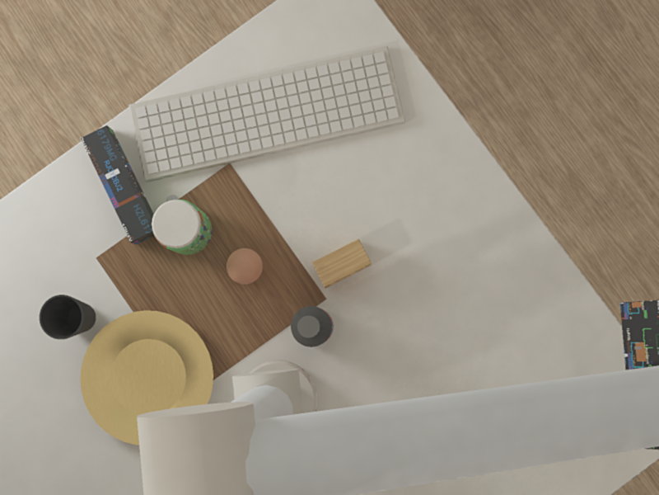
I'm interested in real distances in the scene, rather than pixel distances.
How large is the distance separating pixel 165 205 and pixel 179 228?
4.1cm

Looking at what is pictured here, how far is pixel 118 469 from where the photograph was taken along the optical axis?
1509mm

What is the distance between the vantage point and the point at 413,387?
1509mm

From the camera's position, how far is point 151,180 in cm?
153.7

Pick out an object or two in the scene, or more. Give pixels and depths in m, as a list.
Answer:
- bottle (311, 326): 1.289 m
- box (119, 183): 1.504 m

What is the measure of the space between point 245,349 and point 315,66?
472 mm

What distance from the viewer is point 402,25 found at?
97.01 inches

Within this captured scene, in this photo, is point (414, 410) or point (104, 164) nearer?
point (414, 410)

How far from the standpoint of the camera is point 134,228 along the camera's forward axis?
1.50 meters

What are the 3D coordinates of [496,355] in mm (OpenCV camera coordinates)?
(267, 172, 1510)

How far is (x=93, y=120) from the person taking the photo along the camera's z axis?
8.080 feet

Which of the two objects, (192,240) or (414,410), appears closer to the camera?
(414,410)

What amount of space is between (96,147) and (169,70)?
1006 millimetres

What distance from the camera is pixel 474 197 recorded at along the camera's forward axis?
1.53 meters

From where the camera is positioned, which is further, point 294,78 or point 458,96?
point 458,96

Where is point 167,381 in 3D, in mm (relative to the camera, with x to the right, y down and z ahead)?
(-259, 215, 1514)

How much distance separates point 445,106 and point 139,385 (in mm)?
669

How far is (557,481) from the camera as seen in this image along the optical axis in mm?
1492
